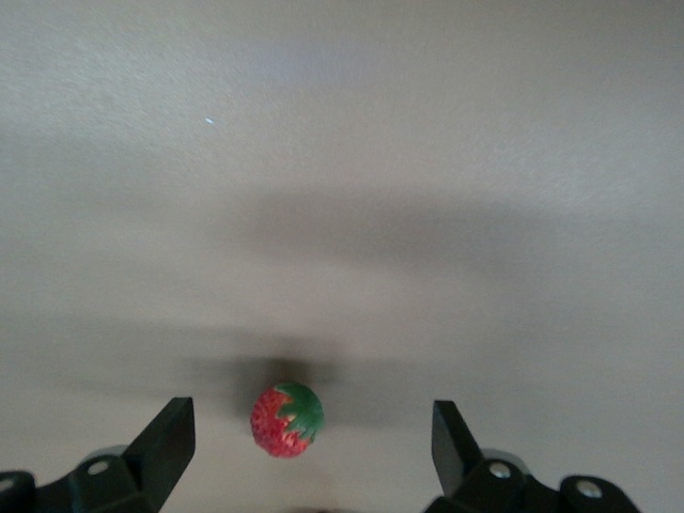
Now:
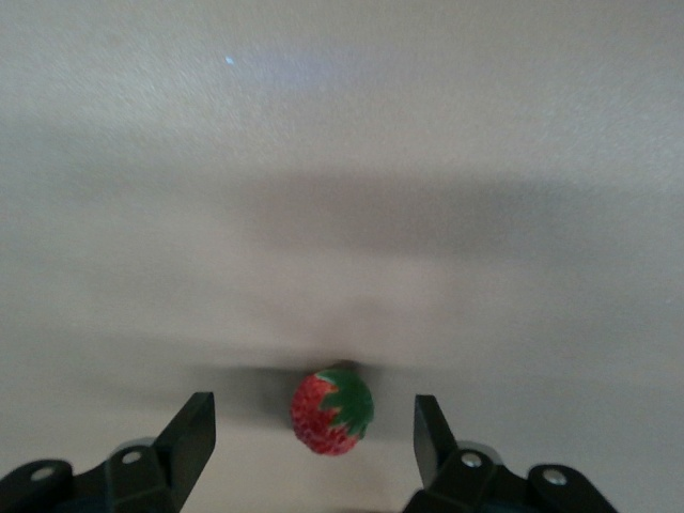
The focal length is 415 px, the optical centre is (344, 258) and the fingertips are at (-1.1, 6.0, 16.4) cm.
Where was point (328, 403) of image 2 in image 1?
[284, 412]
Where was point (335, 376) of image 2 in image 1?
[290, 389]
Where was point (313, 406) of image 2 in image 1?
[271, 415]
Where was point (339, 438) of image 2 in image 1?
[292, 443]
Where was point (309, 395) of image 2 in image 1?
[267, 406]
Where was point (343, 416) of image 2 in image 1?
[296, 423]
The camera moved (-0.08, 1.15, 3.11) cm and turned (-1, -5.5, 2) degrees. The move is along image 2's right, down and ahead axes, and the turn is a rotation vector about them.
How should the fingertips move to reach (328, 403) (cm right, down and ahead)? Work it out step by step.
Same point in image 1: (284, 412)
Lens distortion: small
With the camera's turn undone = (284, 412) rotated by (1, 5.5, -2) degrees = (330, 404)
Disparity in x = 330 - 328 = 2 px, too small to triangulate
Depth: about 15.0 cm
Right of the camera = (x - centre x) * depth / focal length = (328 - 344) * 15.0 / 415 = -0.6 cm
Down from the camera = (y - centre y) * depth / focal length = (403 - 258) * 15.0 / 415 = 5.2 cm
From the fingertips = (right, down, depth) - fingertips = (-0.6, 5.2, 15.0) - (-1.1, 6.0, 16.4) = (0.5, -0.8, -1.4) cm
Between the fingers? yes
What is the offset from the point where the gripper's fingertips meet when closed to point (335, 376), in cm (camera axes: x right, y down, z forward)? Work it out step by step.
Same point in image 1: (290, 389)
Lens distortion: small
With the camera's turn undone = (290, 389) rotated by (1, 5.5, -2) degrees = (335, 381)
Disparity in y = 381 - 376 = 5 px, too small to triangulate
Depth: about 15.9 cm
Right of the camera = (x - centre x) * depth / focal length = (335 - 344) * 15.9 / 415 = -0.3 cm
Down from the camera = (y - centre y) * depth / focal length = (376 - 258) * 15.9 / 415 = 4.5 cm
From the fingertips = (right, down, depth) - fingertips = (-0.3, 4.5, 15.9) - (-1.1, 6.0, 16.4) = (0.8, -1.5, -0.5) cm
Between the fingers? maybe
